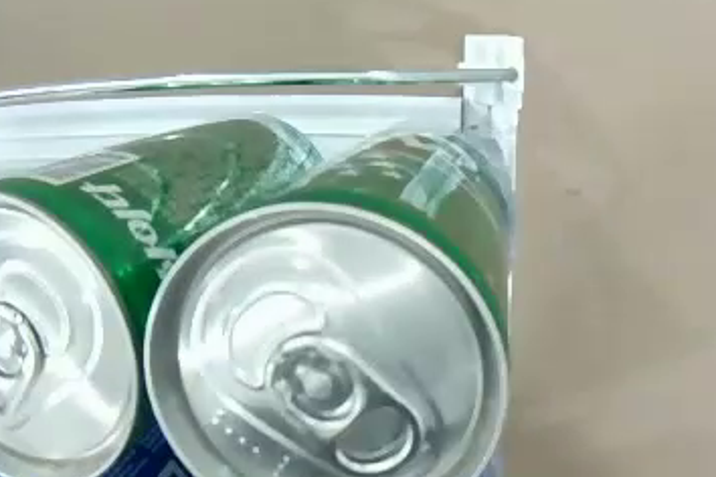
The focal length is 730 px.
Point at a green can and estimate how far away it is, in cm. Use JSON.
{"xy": [324, 350], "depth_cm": 9.9}
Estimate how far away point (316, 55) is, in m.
0.224
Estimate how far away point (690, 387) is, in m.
0.244
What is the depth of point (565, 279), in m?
0.237
